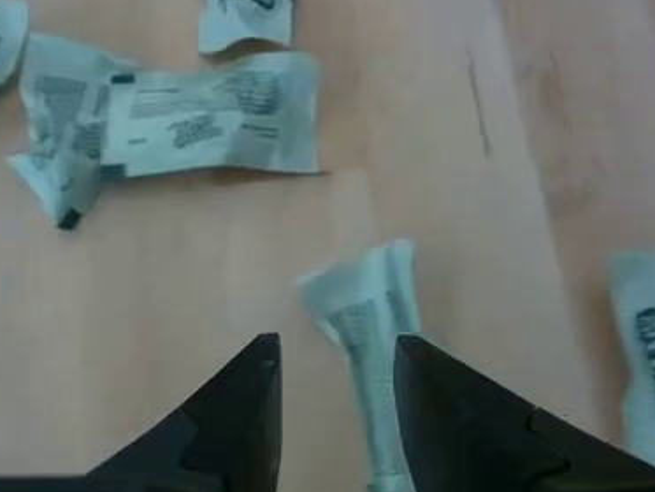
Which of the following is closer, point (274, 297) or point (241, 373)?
point (241, 373)

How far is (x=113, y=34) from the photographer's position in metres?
0.168

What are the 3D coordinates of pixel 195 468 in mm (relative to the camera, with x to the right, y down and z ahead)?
(-14, 23, 57)

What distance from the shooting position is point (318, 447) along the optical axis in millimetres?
140

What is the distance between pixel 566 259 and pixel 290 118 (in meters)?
0.083

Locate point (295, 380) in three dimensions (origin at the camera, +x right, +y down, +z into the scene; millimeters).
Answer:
(-8, 34, 144)

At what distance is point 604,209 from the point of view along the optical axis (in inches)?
6.22

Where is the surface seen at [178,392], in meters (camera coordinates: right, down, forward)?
(-0.038, 0.038, 0.143)

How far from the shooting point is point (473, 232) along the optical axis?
15.5 centimetres

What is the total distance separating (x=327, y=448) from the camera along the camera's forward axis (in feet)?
0.460

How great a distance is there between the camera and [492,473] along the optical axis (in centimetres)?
6.7

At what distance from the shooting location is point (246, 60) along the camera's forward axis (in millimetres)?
156

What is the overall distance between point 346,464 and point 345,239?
57mm

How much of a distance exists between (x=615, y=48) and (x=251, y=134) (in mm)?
108

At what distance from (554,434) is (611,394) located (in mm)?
90

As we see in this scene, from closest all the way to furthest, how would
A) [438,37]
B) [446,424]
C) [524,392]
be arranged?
1. [446,424]
2. [524,392]
3. [438,37]

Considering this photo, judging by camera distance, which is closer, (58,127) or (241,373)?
(241,373)

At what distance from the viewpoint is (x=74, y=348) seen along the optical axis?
14.4cm

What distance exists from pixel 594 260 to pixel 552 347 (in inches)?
1.03

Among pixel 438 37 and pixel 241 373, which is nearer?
pixel 241 373

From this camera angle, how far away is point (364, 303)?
0.145m

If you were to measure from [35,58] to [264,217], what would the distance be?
81mm

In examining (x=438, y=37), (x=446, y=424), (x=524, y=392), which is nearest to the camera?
(x=446, y=424)
